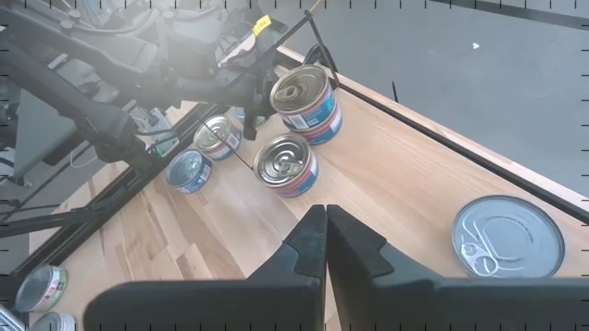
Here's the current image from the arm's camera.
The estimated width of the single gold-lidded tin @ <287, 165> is 8 cm.
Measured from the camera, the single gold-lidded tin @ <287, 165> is 41 cm away.
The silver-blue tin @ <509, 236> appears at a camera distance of 27 cm.
